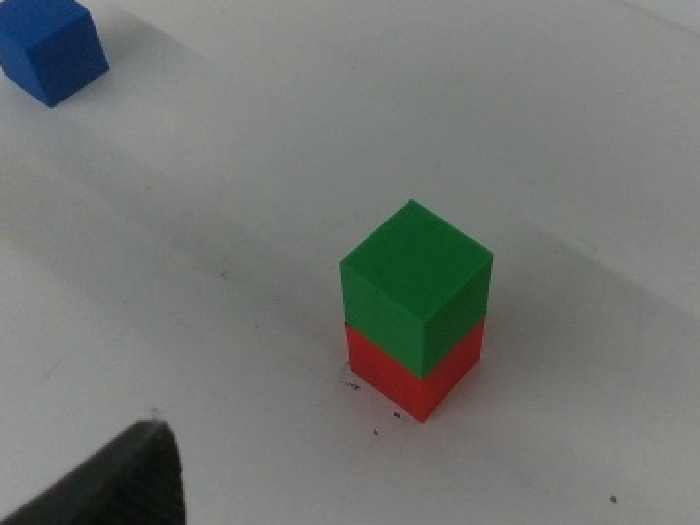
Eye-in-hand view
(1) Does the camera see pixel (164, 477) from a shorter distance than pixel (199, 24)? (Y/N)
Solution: Y
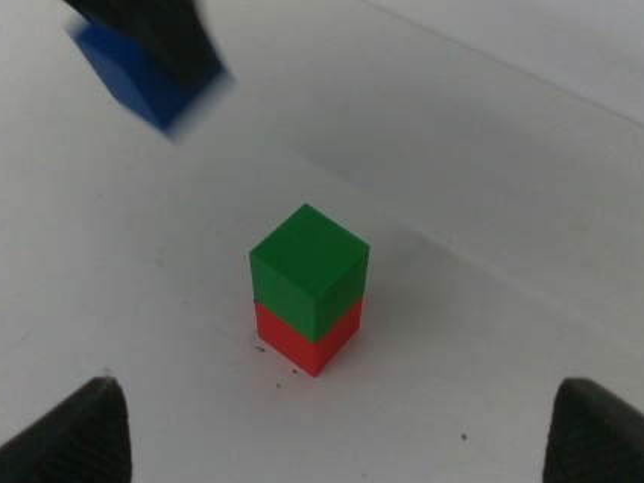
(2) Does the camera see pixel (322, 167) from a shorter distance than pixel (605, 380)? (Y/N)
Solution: N
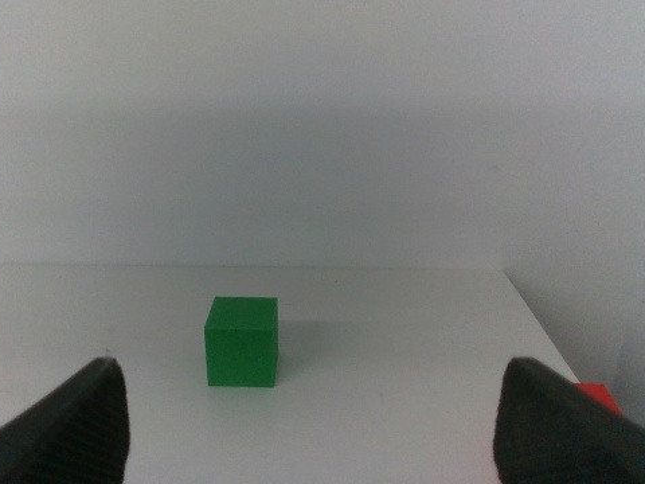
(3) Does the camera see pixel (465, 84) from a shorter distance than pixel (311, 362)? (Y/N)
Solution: N
